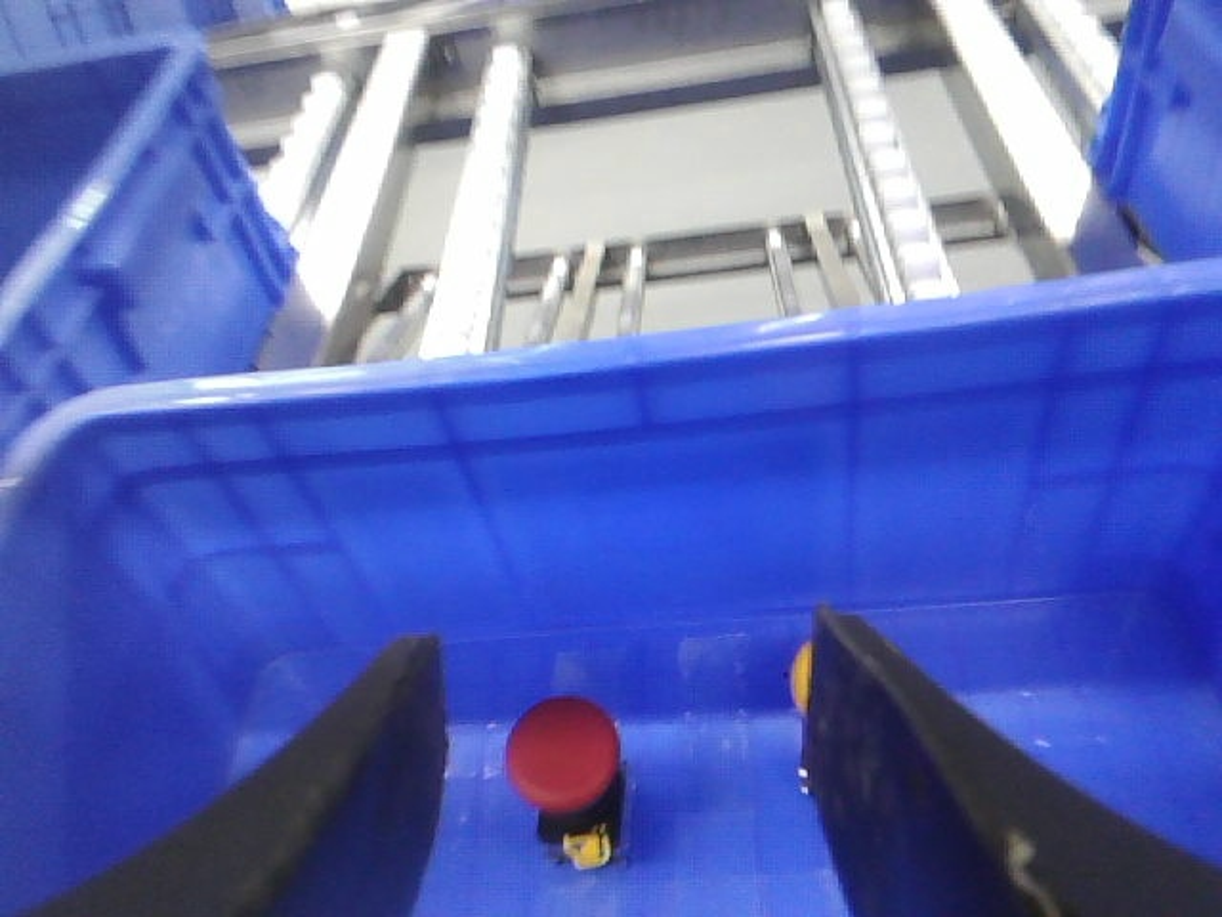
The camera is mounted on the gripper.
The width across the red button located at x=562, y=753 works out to 37 millimetres.
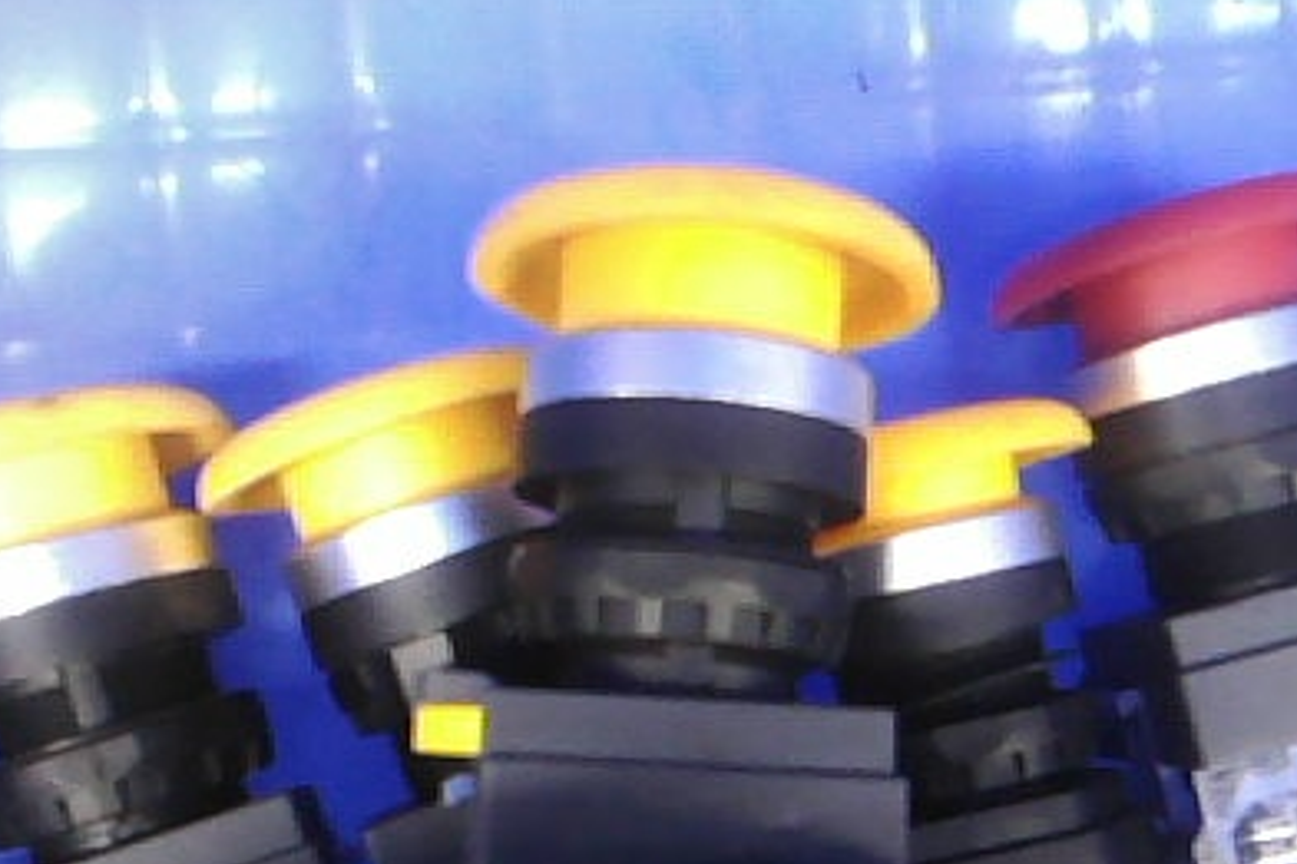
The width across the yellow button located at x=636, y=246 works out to 12 millimetres.
